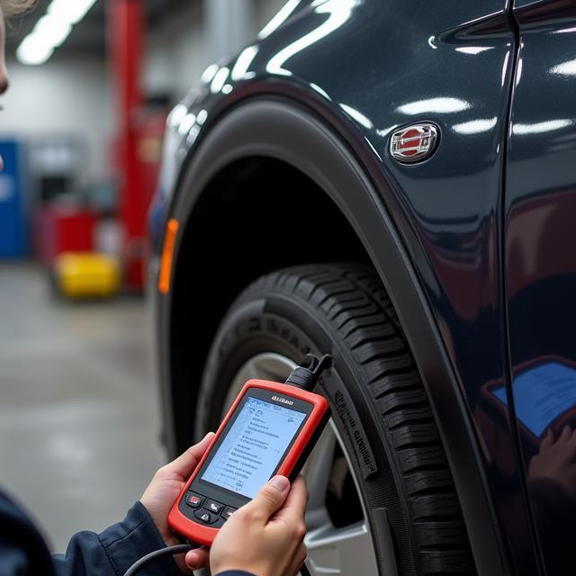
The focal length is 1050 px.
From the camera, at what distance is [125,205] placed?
10.9 meters

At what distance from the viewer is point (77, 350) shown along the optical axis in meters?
6.90

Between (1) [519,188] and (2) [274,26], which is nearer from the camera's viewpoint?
(1) [519,188]

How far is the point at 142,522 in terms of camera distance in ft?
3.92

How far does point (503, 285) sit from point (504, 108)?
19 cm

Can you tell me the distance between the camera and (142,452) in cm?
404

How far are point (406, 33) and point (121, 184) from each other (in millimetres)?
10597

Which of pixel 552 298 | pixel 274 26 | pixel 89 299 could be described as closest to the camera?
pixel 552 298

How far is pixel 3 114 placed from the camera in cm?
1999

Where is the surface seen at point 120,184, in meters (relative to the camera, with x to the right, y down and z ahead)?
(-2.03, -1.25, 12.69)

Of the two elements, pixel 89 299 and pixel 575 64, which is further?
pixel 89 299

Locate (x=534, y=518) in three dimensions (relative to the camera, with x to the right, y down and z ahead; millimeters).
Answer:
(254, 238, 1079)

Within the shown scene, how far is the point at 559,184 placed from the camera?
1.06 m

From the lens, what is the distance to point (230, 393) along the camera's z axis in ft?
5.68

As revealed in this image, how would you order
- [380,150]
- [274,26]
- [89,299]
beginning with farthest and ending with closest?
[89,299], [274,26], [380,150]

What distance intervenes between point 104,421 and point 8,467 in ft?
2.91

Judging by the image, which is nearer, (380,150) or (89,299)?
(380,150)

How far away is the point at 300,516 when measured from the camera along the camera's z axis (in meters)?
1.02

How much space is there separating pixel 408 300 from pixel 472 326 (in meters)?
0.11

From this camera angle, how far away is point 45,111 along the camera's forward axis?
20387 millimetres

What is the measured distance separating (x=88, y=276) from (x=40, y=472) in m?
6.54

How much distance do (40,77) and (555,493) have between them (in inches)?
811

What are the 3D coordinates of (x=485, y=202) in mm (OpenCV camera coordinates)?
(212, -91, 1140)
